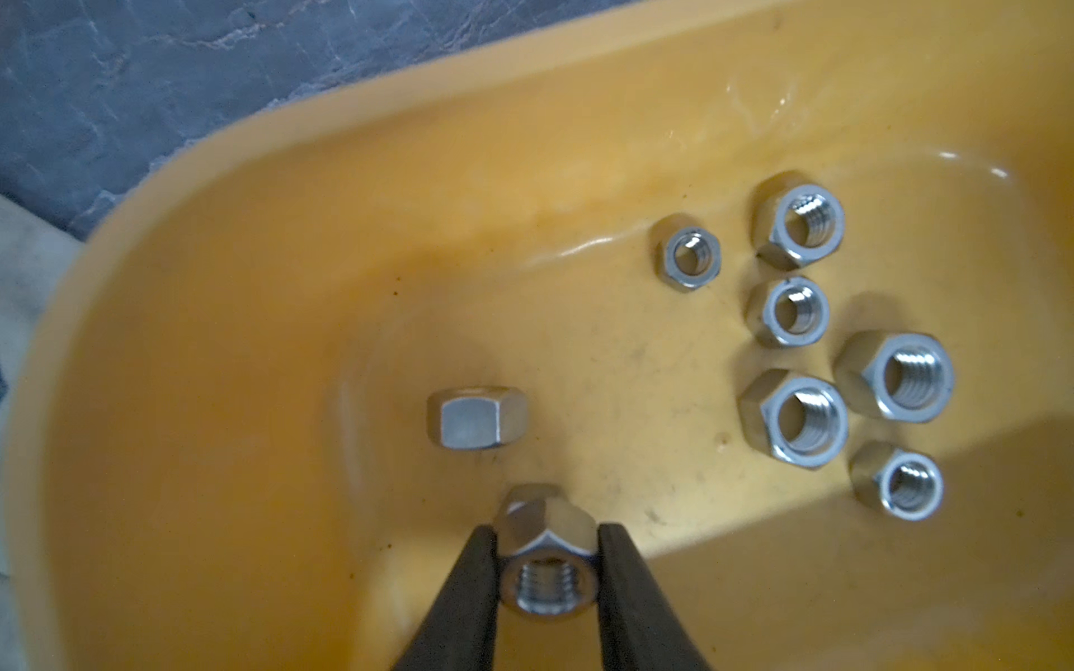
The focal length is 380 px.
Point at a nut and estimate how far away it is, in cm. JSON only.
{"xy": [893, 369], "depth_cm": 11.1}
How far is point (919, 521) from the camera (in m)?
0.116
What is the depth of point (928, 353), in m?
0.105
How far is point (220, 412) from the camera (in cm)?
7.4
